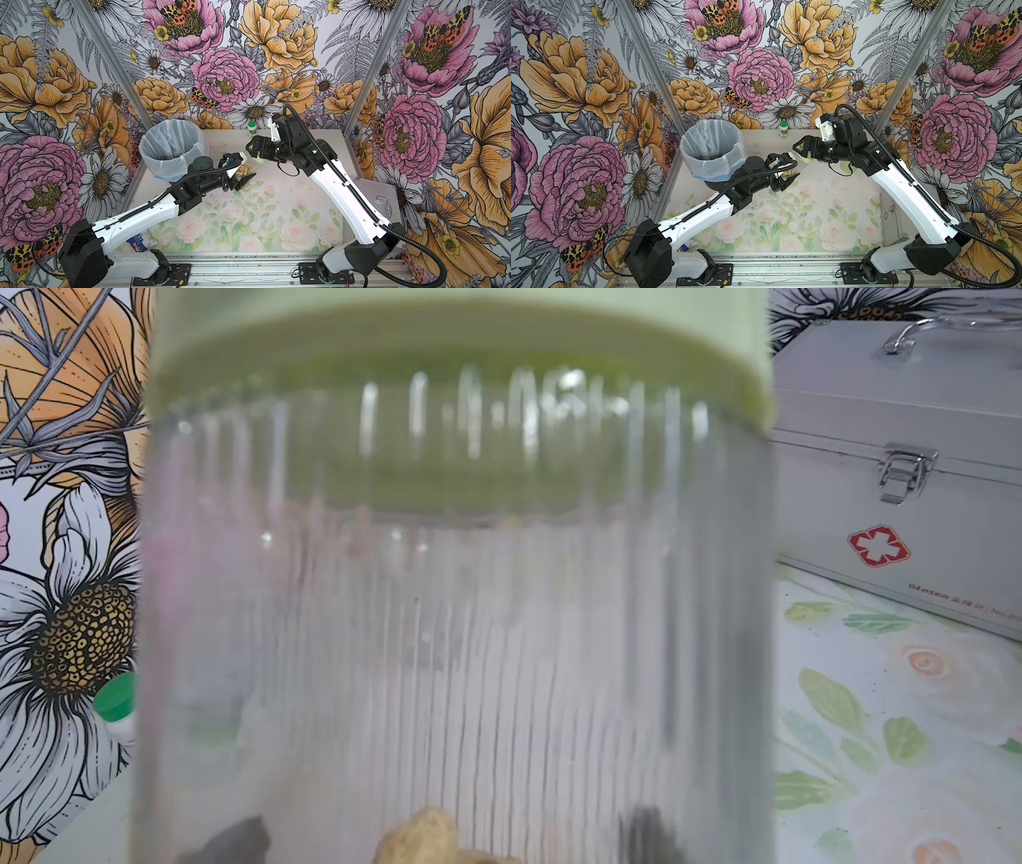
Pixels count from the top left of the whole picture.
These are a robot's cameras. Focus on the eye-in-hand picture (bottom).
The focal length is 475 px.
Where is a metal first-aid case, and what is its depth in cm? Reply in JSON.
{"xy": [963, 473], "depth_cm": 33.4}
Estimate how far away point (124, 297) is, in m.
0.431
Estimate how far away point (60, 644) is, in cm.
43.7
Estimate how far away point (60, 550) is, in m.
0.424
